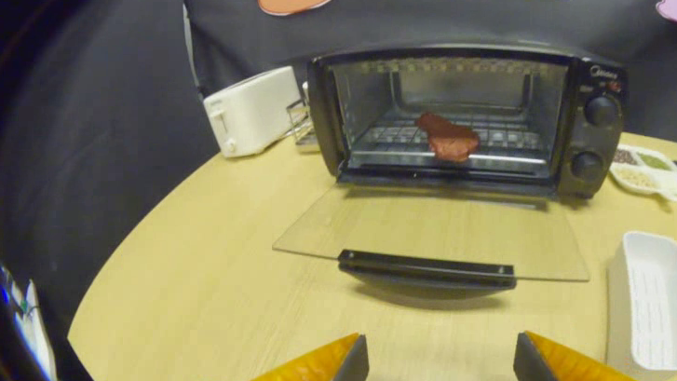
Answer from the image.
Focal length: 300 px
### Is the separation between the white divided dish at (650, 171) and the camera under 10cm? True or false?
False

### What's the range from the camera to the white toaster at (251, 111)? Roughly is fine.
Around 57cm

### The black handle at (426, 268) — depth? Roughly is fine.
Around 21cm

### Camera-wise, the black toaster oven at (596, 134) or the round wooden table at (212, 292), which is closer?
The black toaster oven

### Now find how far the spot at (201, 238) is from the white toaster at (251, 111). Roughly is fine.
Around 30cm

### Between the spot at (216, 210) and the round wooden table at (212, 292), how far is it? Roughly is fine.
Around 21cm

